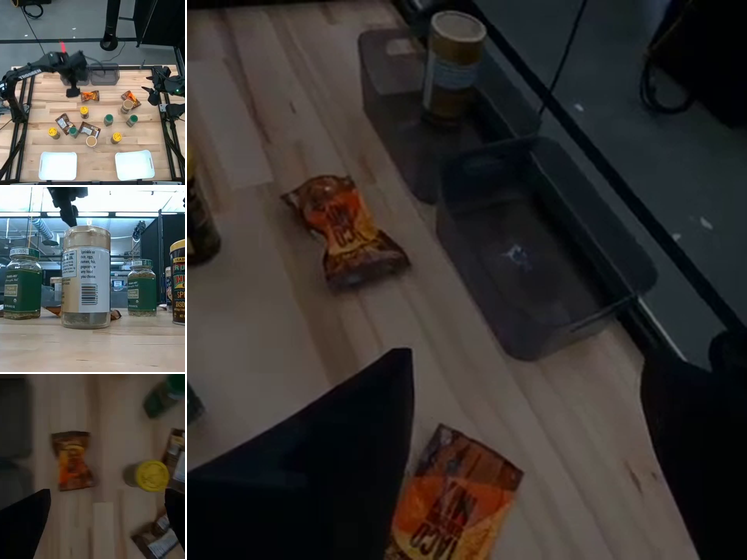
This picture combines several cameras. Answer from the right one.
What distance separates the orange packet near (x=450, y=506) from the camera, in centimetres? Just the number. 36.3
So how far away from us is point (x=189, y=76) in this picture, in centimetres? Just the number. 57.2
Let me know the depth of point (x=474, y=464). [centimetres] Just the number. 38.2
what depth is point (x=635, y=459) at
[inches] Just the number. 16.7
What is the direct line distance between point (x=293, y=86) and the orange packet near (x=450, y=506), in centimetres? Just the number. 49.3
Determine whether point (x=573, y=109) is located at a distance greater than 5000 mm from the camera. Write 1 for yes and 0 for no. 0
